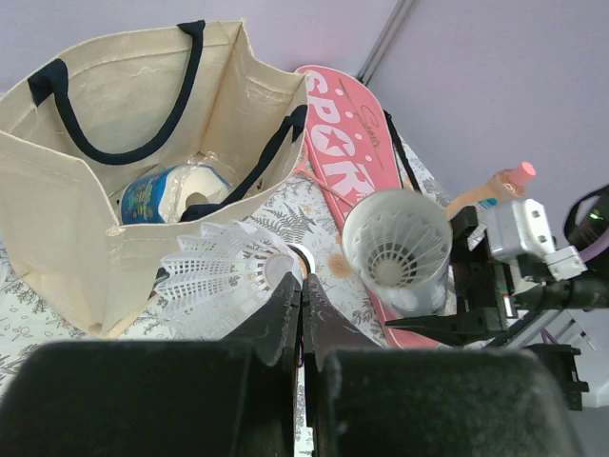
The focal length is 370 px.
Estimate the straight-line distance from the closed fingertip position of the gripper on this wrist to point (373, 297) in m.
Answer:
0.47

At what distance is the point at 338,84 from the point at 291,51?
5.41 inches

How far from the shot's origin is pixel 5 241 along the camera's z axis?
0.37 metres

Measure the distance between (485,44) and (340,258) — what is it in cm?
54.6

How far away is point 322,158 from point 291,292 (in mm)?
642

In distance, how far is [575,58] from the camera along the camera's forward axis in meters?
0.65

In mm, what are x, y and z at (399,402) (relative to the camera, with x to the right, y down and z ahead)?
(8, 14, 31)

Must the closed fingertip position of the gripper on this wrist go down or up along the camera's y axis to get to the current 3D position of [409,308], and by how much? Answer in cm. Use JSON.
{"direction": "down", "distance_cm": 4.6}

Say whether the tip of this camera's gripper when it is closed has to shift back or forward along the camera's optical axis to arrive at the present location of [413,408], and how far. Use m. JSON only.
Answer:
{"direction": "back", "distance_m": 0.119}

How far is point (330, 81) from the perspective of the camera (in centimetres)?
88.6

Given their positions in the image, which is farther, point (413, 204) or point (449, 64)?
point (449, 64)

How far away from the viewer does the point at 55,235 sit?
0.34 meters

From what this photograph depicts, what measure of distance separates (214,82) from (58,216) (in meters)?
0.27

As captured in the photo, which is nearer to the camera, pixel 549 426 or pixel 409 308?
pixel 549 426

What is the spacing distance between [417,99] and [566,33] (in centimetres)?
32.7

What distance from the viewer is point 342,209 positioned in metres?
0.68

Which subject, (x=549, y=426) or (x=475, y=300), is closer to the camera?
(x=549, y=426)

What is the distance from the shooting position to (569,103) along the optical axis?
0.67 metres

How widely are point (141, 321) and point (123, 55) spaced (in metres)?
0.31

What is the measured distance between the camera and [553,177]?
2.370ft

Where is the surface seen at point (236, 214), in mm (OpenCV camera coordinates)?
(-66, -17, 353)

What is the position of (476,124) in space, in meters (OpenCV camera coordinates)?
(0.377, -0.239, 0.816)

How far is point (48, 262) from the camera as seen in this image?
39.4 cm

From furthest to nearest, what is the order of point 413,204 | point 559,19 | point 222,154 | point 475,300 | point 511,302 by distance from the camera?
point 559,19 → point 222,154 → point 475,300 → point 511,302 → point 413,204

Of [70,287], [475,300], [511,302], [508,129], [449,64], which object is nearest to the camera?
[511,302]

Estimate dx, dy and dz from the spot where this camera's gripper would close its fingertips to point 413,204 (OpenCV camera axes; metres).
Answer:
(0.069, -0.037, 0.083)

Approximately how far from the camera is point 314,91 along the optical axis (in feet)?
2.75
